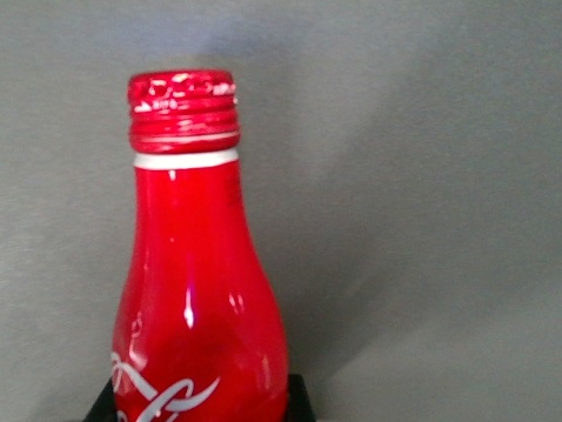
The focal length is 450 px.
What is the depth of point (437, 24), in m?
0.137
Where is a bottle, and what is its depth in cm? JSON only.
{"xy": [199, 349], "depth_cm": 10.7}
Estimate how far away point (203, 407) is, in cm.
10.9
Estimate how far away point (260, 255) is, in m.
0.156
